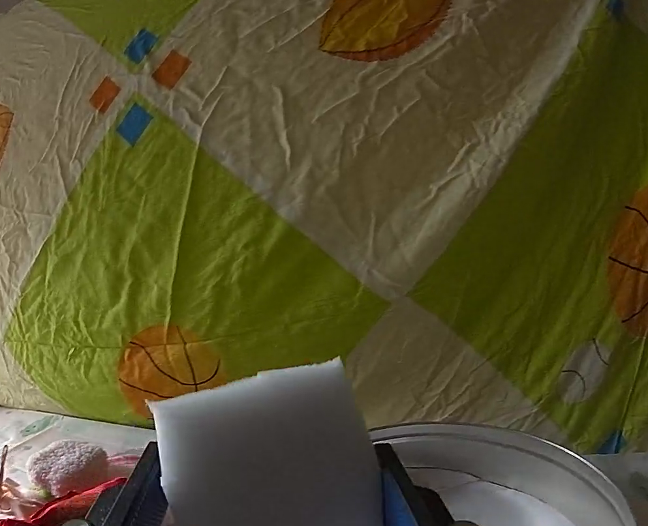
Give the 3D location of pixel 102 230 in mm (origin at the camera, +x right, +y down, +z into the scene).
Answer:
(-244, -46, 402)

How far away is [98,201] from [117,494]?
1.328 ft

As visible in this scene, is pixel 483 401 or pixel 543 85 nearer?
pixel 543 85

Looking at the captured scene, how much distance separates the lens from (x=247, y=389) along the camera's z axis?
0.10 meters

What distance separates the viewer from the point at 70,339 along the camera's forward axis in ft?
1.40

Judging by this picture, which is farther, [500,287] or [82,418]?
[82,418]

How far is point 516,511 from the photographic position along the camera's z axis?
272mm

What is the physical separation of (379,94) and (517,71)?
145 millimetres

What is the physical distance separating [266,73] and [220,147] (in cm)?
8.8

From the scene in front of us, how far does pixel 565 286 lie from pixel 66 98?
0.60 meters

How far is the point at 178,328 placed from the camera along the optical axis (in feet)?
1.31

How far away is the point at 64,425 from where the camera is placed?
46.5cm

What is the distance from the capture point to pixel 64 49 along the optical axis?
39.7 centimetres

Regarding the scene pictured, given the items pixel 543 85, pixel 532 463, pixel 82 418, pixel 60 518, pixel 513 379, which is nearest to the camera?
pixel 60 518

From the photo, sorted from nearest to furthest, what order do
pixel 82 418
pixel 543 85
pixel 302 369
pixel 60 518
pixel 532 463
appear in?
pixel 302 369 → pixel 60 518 → pixel 532 463 → pixel 543 85 → pixel 82 418

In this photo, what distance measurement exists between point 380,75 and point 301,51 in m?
0.08

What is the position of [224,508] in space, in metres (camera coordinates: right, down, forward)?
(-0.023, 0.058, 0.080)

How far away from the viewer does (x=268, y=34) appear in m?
0.36

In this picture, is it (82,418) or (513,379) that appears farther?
(82,418)

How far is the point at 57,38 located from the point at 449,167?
51.6cm

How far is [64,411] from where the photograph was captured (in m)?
0.48

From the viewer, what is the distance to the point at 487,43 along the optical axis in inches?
13.02

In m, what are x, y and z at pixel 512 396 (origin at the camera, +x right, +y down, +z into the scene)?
(0.205, 0.130, 0.376)
